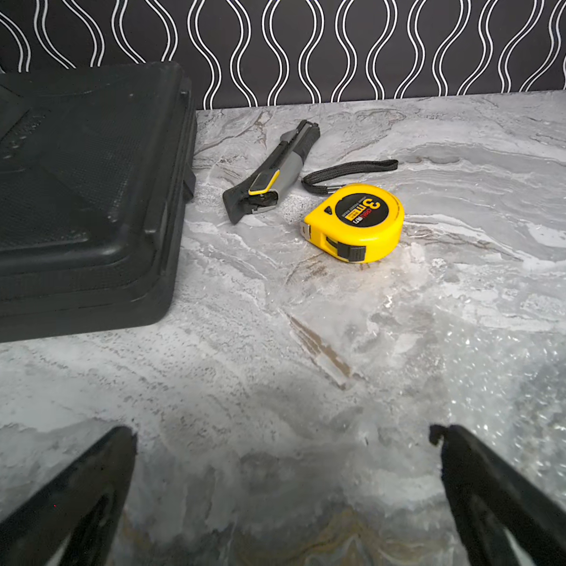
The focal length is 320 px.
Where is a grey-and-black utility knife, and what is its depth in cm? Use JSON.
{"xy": [261, 191], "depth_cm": 23.9}
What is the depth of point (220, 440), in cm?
15.3
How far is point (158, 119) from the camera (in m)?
0.230
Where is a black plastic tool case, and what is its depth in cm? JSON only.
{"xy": [22, 240], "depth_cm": 15.5}
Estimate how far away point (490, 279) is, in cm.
20.7
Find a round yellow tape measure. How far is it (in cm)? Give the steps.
Pixel: (352, 227)
Edge pixels: (323, 201), (395, 246)
Apparent size = √((395 - 323)² + (246 - 201)²) = 85 px
Physical size ≈ 5.7 cm
Distance from the camera = focal length × physical size / apparent size = 320 × 5.7 / 85 = 21.5 cm
